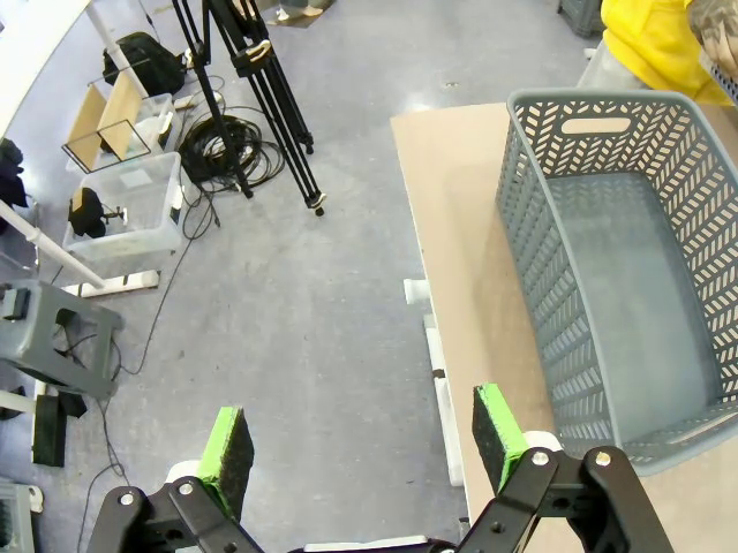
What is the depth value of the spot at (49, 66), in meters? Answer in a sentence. I'd say 2.40 m.
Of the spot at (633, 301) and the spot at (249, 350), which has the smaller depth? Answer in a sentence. The spot at (633, 301) is closer.
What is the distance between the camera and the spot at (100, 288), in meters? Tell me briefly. About 1.42 m.
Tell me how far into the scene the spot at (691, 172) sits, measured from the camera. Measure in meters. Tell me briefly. 0.33 m.
